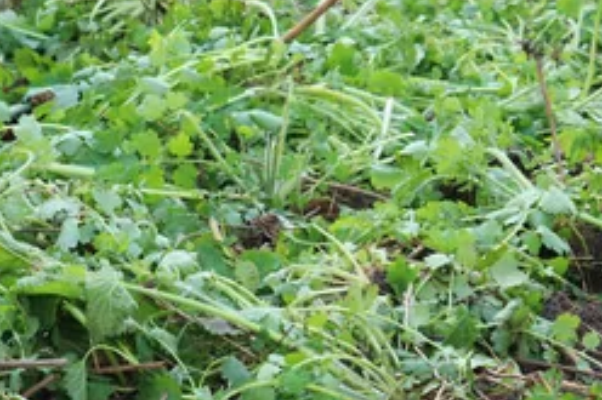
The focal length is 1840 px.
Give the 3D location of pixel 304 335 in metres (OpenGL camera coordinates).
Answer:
(0.01, -0.25, -3.41)

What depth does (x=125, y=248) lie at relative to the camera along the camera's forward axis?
3.49 meters

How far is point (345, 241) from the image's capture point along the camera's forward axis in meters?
4.06

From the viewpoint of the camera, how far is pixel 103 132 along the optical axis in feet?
14.7

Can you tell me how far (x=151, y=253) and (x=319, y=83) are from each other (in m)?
1.52

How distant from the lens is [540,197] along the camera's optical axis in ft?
13.3

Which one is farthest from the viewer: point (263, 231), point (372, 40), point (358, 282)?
point (372, 40)

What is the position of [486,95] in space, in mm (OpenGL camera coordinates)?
(523, 293, -5190)

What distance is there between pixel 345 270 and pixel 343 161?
81 centimetres

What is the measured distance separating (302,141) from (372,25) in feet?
4.42

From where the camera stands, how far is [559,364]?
3597 mm

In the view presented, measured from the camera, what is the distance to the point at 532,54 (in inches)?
228

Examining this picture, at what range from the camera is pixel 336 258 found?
3813 mm

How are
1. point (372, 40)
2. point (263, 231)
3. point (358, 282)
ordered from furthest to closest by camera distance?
point (372, 40) → point (263, 231) → point (358, 282)

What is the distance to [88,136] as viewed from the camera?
4444 mm

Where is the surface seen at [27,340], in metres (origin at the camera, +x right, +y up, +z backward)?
(-0.49, -0.25, -3.29)

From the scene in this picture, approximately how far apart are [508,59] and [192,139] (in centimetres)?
141

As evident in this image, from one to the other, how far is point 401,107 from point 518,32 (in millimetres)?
1397

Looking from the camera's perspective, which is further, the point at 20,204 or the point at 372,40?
the point at 372,40

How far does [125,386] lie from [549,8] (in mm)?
3524

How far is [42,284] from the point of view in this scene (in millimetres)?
3286

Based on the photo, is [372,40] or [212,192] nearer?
[212,192]
